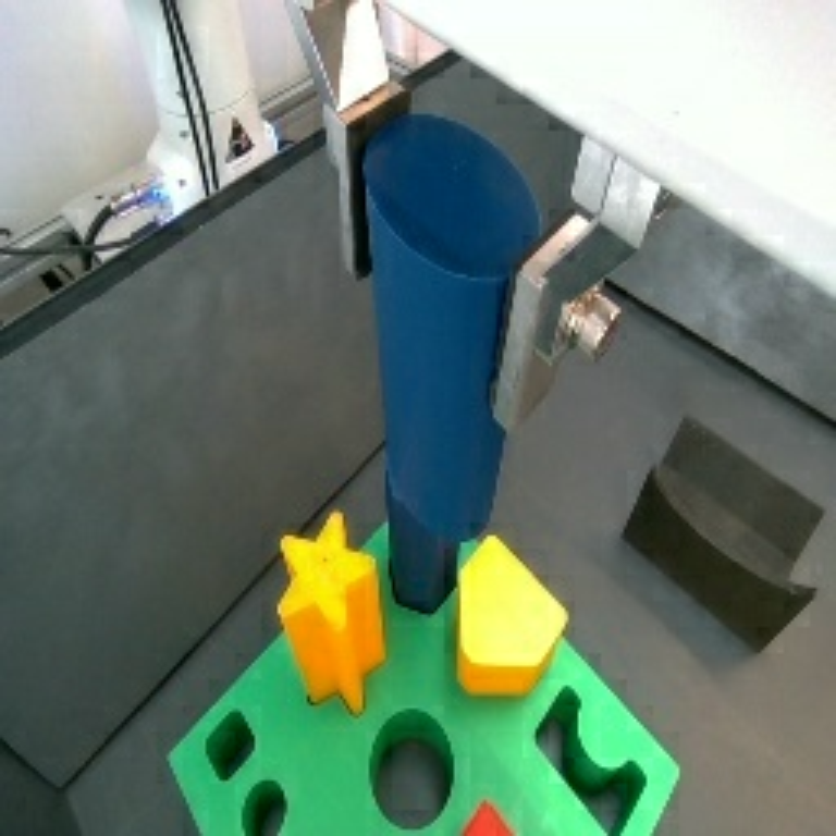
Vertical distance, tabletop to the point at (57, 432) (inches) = 4.9
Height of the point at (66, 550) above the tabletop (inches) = 3.2
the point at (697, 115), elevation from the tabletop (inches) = 14.5
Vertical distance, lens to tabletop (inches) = 15.6
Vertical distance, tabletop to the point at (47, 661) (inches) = 2.0
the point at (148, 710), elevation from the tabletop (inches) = 0.0
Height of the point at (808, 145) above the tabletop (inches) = 14.5
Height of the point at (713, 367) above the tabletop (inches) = 0.0
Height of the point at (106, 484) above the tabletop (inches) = 3.6
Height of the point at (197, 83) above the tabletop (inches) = 6.7
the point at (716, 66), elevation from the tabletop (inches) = 14.6
